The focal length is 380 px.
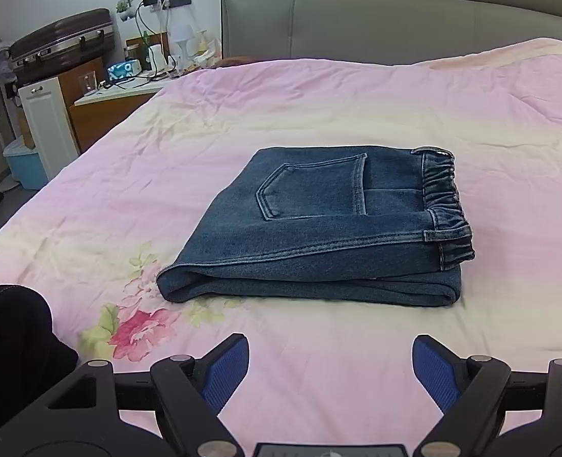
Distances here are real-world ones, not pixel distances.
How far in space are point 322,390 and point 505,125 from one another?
60.9 cm

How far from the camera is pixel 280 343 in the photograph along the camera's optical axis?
0.291 metres

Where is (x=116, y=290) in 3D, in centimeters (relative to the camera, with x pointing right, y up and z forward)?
(-17.2, -6.1, 35.8)

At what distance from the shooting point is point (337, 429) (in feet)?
0.736

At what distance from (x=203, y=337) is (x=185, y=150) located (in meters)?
0.408

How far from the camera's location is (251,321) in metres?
0.312

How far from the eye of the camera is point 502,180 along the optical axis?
1.495 feet

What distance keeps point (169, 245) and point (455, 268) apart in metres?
0.299

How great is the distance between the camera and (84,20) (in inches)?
58.61

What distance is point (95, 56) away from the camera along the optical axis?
1.633 m

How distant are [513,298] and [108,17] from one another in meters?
2.108

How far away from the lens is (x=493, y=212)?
1.290 ft

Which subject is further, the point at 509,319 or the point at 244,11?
the point at 244,11

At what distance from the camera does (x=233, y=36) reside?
1.365m

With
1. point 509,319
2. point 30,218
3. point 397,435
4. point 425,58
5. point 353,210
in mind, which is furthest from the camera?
point 425,58

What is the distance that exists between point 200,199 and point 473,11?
1110 millimetres

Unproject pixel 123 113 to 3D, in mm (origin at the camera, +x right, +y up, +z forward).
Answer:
(-683, 490, 1464)

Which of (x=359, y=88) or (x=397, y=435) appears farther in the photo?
(x=359, y=88)

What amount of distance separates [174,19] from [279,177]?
155.5 centimetres

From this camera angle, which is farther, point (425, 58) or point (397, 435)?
point (425, 58)

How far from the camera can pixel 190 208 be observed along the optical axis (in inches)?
18.58

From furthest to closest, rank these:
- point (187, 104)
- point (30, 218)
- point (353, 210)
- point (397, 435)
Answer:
point (187, 104), point (30, 218), point (353, 210), point (397, 435)

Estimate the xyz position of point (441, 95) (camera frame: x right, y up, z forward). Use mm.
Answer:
(333, 290, 711)
